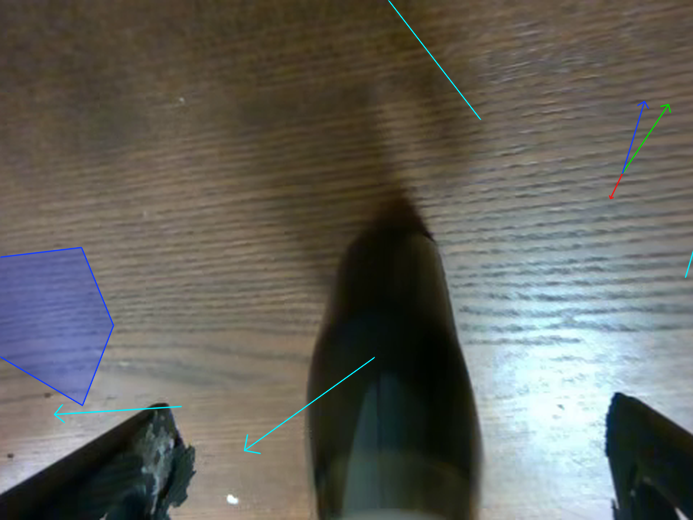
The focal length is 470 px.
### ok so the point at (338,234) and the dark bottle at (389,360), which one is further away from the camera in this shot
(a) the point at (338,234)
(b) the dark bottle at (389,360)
(a) the point at (338,234)

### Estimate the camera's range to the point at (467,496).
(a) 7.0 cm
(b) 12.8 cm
(a) 7.0 cm

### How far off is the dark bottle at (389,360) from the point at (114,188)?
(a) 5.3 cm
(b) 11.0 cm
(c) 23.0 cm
(b) 11.0 cm

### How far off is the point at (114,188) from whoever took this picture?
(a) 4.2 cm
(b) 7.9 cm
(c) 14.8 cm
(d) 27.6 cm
(c) 14.8 cm

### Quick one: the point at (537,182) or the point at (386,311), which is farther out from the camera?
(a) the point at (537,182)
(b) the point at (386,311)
(a) the point at (537,182)

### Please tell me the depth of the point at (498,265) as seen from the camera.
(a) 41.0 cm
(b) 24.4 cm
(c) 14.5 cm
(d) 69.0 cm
(c) 14.5 cm

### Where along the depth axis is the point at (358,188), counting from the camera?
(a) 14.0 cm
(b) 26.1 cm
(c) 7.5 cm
(a) 14.0 cm

